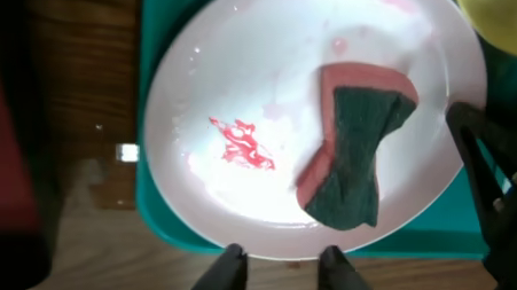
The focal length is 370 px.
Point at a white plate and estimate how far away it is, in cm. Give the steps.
Location: (323, 10)
Endpoints: (158, 186), (471, 30)
Span in the image = √((471 - 158)² + (186 - 30)²) = 350 px
Real span ≈ 18.1 cm
Distance = focal length · real span / span in the image = 370 · 18.1 / 350 = 19.1 cm
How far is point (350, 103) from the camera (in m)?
0.182
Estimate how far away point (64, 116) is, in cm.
19.5
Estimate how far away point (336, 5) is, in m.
0.184
